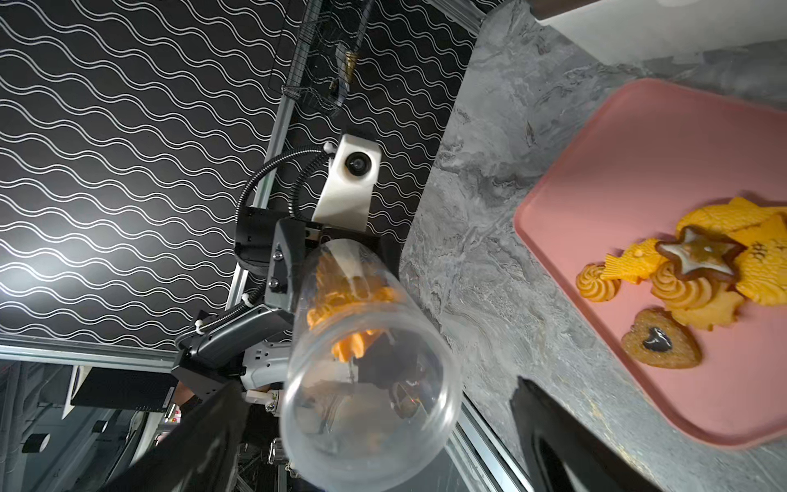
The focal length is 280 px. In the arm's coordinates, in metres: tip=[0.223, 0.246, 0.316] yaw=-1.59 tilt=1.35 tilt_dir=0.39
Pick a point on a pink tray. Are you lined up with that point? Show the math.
Pink tray: pixel (673, 149)
Going straight down, the gripper lands at: (383, 397)
Gap right in the image: about 0.086 m
Gap up in the image: about 0.227 m
Image right, in the arm's axes = (cos(yaw), sin(yaw)) = (cos(-1.59), sin(-1.59)) = (-0.019, -1.000)
Image up, in the arm's axes = (-sin(yaw), cos(yaw)) = (1.000, -0.019)
Move = gap right * image right + gap up * image up = 0.086 * (-0.019, -1.000) + 0.227 * (1.000, -0.019) = (0.225, -0.090) m
Target = tip + move = (0.223, 0.246) + (0.225, -0.090) = (0.448, 0.156) m
Distance to move = sqrt(0.225^2 + (-0.090)^2) = 0.242 m
Lined up (within 0.02 m)? 0.242 >= 0.02, so no
